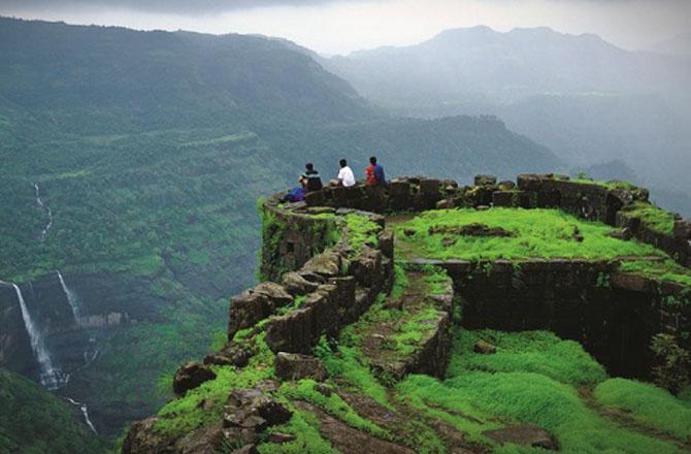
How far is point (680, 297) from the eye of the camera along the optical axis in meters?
12.4

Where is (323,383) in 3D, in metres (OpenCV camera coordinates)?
(-0.22, 1.58, 7.04)

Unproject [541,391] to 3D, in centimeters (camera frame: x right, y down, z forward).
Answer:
(246, 206, 868)

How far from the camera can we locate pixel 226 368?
7.19 metres

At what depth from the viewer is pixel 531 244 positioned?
15.0 metres

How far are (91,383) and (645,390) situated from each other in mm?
79244

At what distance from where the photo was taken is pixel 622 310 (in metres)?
13.7

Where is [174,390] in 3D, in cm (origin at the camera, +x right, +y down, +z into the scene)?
(-165, 158, 671)

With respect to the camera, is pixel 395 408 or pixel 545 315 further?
pixel 545 315

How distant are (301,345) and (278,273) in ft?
29.4

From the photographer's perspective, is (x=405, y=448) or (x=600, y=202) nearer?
(x=405, y=448)

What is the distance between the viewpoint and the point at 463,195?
2192 cm

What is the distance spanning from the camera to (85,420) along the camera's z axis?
69250 millimetres

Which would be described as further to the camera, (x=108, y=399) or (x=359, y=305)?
(x=108, y=399)

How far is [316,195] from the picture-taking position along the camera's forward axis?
19.0 meters

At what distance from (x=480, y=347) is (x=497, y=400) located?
3.56m

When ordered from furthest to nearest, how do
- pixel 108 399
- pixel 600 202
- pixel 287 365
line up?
pixel 108 399
pixel 600 202
pixel 287 365

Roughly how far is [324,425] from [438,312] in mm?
5163

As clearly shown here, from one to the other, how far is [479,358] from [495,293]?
8.83ft

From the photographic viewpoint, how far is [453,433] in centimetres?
662

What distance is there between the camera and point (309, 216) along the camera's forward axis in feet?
53.2

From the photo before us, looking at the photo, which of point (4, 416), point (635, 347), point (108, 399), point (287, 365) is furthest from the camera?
point (108, 399)

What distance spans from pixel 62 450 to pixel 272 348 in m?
59.6
